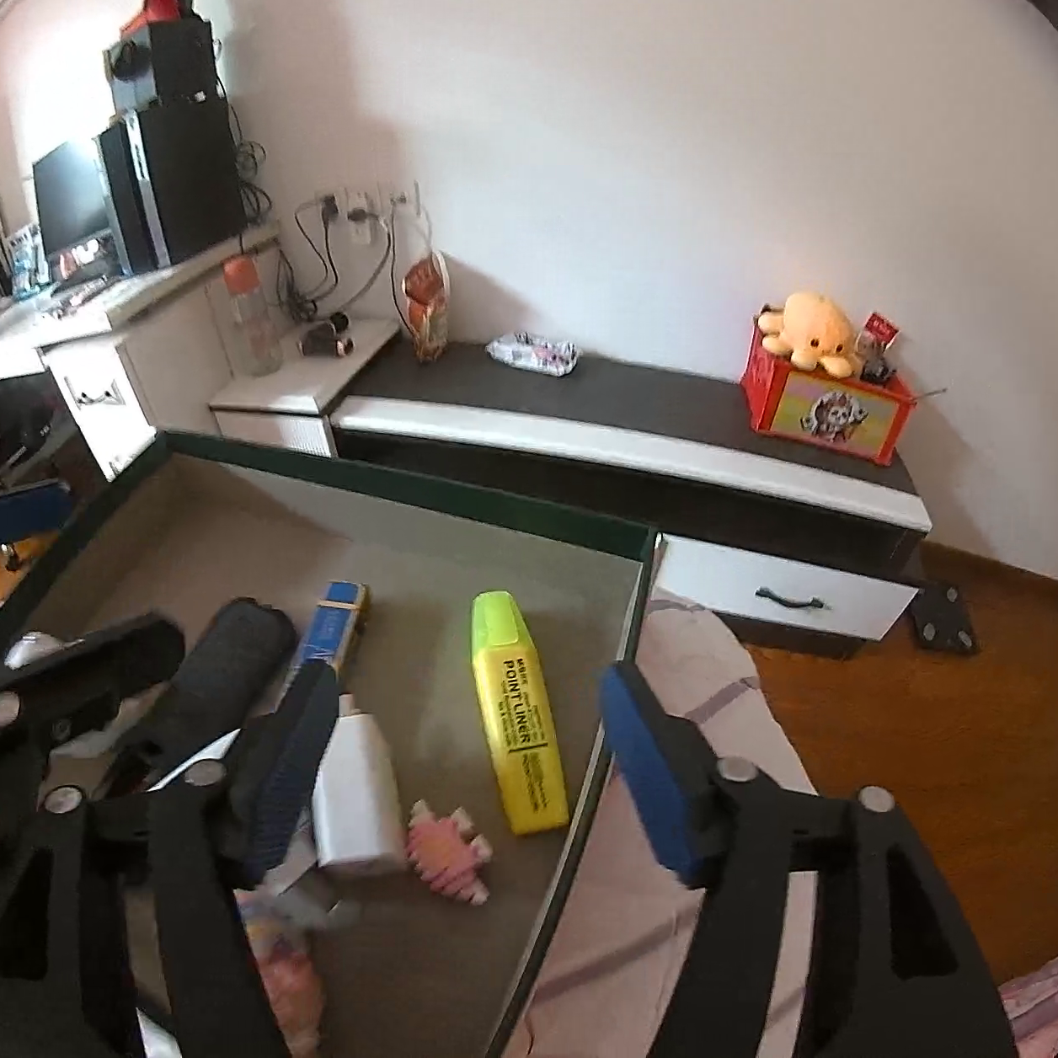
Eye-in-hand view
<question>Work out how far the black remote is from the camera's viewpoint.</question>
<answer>204 mm</answer>
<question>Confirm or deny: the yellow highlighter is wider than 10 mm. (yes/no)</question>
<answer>yes</answer>
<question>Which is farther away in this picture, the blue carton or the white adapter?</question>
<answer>the blue carton</answer>
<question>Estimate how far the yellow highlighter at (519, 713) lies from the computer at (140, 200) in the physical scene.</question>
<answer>1136 mm</answer>
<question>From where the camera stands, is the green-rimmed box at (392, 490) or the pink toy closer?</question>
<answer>the pink toy</answer>
